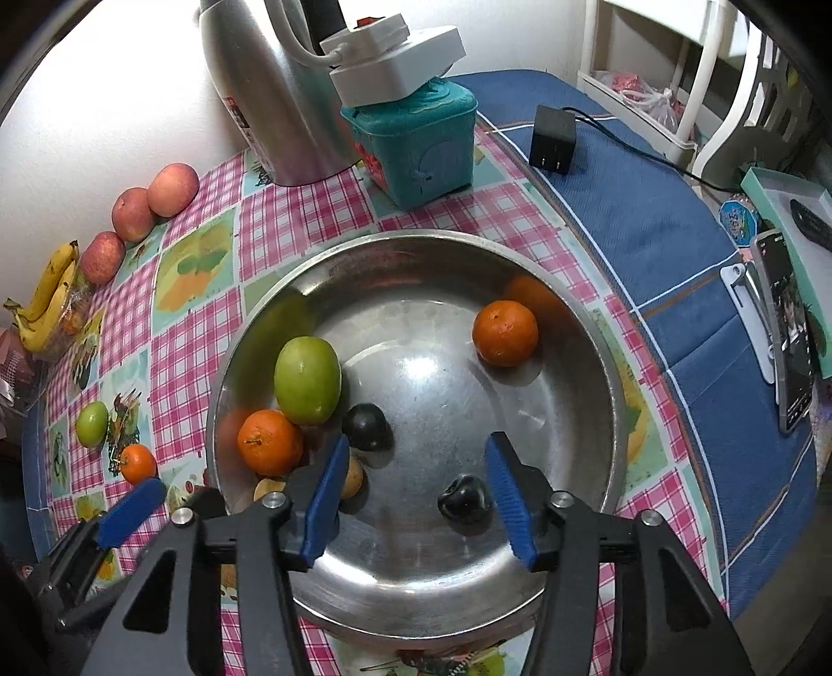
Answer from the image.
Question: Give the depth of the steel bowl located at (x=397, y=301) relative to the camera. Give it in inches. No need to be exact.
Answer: 8 inches

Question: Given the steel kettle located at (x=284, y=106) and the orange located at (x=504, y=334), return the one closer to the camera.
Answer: The orange

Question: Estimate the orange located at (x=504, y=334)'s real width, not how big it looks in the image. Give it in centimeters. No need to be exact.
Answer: 4 centimeters

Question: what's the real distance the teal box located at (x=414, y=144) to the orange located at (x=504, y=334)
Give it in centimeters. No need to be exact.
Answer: 13 centimeters

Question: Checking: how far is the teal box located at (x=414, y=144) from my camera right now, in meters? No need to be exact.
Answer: 0.17 meters

